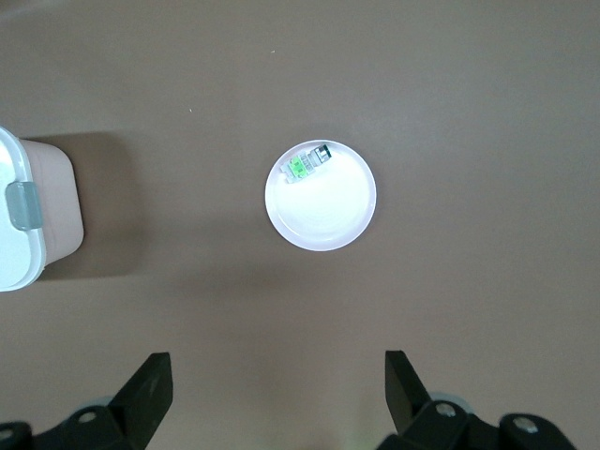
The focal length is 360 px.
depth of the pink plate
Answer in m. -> About 0.62 metres
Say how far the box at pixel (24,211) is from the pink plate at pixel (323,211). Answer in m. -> About 0.44 metres
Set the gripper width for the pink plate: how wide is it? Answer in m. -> About 0.19 metres
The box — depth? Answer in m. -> About 0.49 metres
